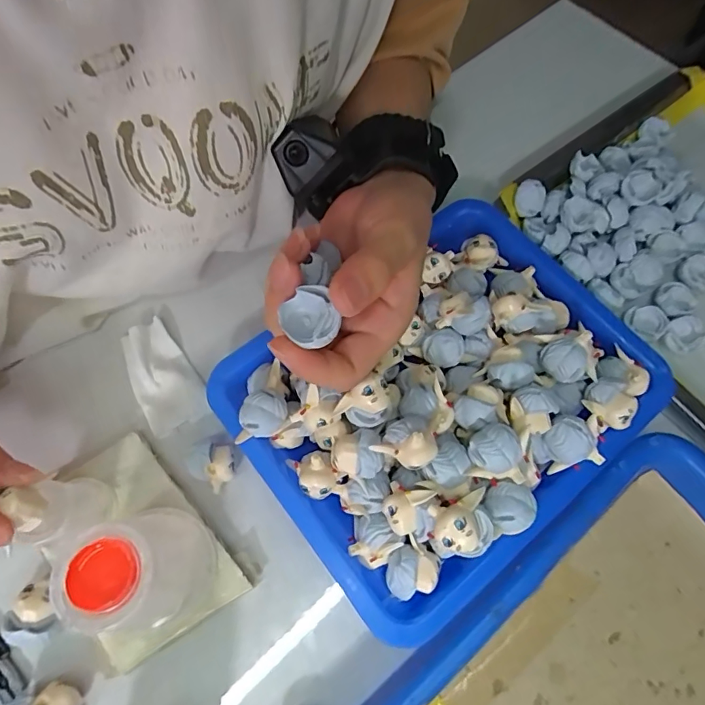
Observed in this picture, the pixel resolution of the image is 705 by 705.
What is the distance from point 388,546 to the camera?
0.23 meters

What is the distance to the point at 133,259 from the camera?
9.98 inches

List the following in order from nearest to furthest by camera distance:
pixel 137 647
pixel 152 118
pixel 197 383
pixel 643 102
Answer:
1. pixel 152 118
2. pixel 137 647
3. pixel 197 383
4. pixel 643 102

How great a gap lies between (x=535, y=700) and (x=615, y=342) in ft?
0.63

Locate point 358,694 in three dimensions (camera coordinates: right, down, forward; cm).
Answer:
(0.3, 16.6, 23.0)

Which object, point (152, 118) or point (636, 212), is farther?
point (636, 212)

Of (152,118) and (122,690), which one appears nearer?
(152,118)

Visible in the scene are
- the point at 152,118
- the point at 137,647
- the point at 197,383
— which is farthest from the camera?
the point at 197,383

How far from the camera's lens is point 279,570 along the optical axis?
0.822ft

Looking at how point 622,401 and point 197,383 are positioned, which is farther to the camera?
point 197,383

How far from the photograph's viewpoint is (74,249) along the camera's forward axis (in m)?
0.22

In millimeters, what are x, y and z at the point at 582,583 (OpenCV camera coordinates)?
(120, 121, 249)

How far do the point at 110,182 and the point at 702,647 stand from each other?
366 mm

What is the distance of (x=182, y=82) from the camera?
187mm

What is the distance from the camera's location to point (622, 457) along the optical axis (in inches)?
9.80

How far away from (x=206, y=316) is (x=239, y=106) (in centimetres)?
14.2

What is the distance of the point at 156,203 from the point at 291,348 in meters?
0.11

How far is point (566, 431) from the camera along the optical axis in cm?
23.7

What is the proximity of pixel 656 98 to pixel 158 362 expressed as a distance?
15.99 inches

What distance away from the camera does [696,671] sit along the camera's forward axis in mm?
235

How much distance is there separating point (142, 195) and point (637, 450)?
284 mm

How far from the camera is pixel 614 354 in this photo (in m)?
0.28

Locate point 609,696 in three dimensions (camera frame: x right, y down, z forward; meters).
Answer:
(0.125, 0.167, 0.230)
